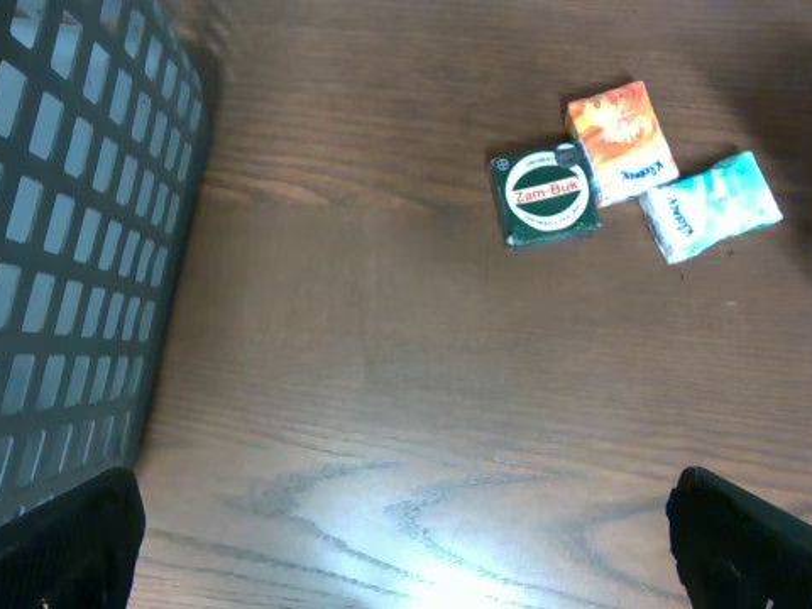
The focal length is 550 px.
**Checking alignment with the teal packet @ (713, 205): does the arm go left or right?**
right

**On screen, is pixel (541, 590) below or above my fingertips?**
below

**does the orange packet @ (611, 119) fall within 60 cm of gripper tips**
yep

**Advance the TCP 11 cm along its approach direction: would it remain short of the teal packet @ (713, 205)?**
yep

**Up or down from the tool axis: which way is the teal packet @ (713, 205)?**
down

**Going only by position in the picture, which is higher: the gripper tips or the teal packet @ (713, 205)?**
the teal packet @ (713, 205)

